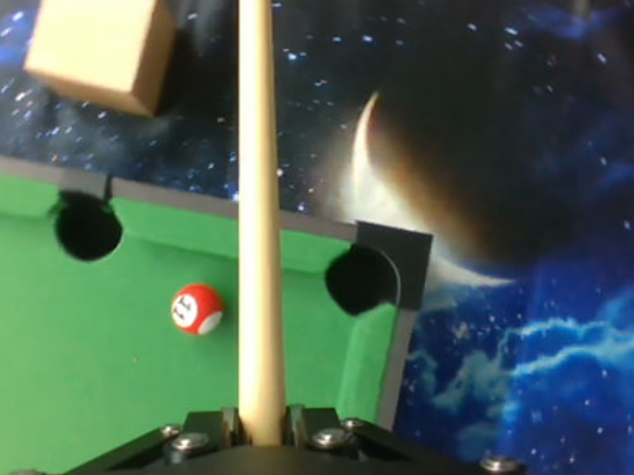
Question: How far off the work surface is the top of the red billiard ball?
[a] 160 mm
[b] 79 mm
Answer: [b]

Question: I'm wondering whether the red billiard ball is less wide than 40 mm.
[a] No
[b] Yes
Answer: [b]

